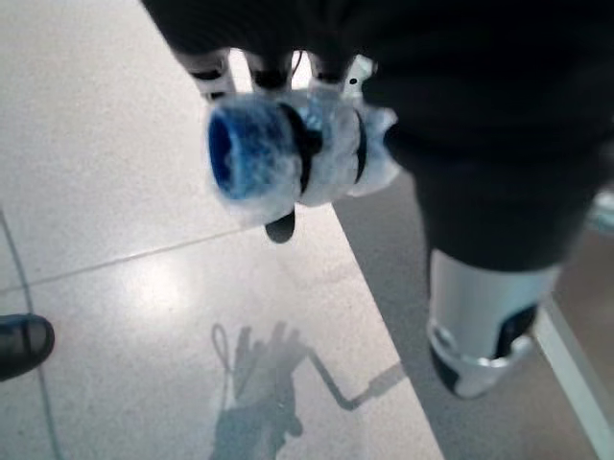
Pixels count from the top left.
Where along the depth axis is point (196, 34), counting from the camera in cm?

8.5 centimetres

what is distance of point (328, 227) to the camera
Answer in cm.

58.8 centimetres

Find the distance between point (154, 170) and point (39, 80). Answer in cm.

24.6 centimetres

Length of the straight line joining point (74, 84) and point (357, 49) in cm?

67.2 centimetres

